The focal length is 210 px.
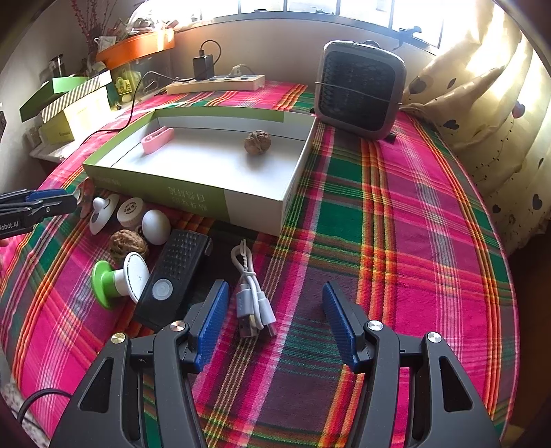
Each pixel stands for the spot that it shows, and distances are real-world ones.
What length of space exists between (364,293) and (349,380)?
5.7 cm

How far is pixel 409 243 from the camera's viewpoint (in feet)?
0.492

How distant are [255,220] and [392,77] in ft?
0.769

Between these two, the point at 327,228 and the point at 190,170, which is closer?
the point at 327,228

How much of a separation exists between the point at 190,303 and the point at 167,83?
750 millimetres

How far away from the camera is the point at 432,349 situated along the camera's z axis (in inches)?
2.13

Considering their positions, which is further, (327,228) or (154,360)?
(327,228)

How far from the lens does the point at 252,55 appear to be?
1.466 feet

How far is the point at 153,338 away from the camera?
0.070m

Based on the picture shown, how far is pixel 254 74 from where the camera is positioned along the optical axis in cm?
48.8

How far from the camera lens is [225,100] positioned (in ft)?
1.110

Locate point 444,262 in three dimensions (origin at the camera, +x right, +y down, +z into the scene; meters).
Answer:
(0.146, 0.027, 0.138)

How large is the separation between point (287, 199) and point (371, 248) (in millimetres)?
72

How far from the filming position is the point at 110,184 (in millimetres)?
169

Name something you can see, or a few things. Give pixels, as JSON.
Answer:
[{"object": "white coiled cable", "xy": [252, 293]}]

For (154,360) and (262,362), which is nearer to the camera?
(154,360)

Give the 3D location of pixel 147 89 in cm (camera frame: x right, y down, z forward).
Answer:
(-39.7, -44.4, 46.6)

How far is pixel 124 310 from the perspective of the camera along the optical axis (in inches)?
4.32
